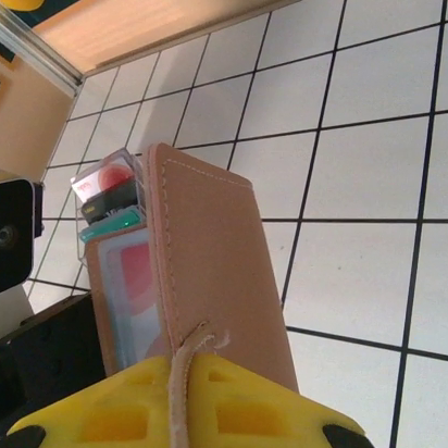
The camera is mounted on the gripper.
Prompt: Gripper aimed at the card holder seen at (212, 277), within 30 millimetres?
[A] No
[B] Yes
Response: B

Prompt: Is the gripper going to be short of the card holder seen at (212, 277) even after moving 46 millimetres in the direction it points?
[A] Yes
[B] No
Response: B

